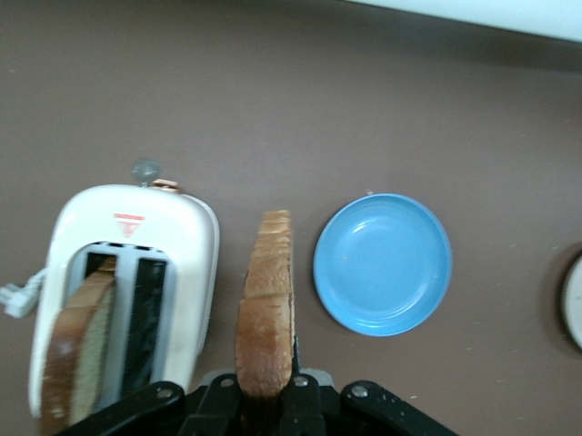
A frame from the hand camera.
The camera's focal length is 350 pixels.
Let me check the distance from the spot at (134, 130) to the toaster seen at (190, 245). I need it in millimetres. Roughly is fine. Reply in plain English.
The spot at (134, 130) and the toaster seen at (190, 245) sit about 224 mm from each other.
Which object, the spot at (134, 130) or the toaster seen at (190, 245), has more distance to the camera? Reply in plain English.
Of the spot at (134, 130) and the toaster seen at (190, 245), the one with the larger depth is the spot at (134, 130).
Given the spot at (182, 19) and the spot at (171, 340), return the one farther from the camera. Reply in plain English.
Of the spot at (182, 19) and the spot at (171, 340), the more distant from the viewpoint is the spot at (182, 19).
How far from the camera would you say the spot at (173, 53) is in millimetres? Roughly is fine. Reply in plain English.
The camera sees the spot at (173, 53) at a depth of 453 mm.
distance the spot at (185, 269) and the spot at (173, 53)
I need it in millimetres. Roughly is fine. Reply in plain English.
As the crow flies, the spot at (185, 269) to the spot at (173, 53) is 304 mm.
The spot at (336, 405) vs the spot at (566, 388), which is nearer the lens? Reply in plain English.
Comparing how far the spot at (336, 405) and the spot at (566, 388) are from the camera, the nearer is the spot at (336, 405).
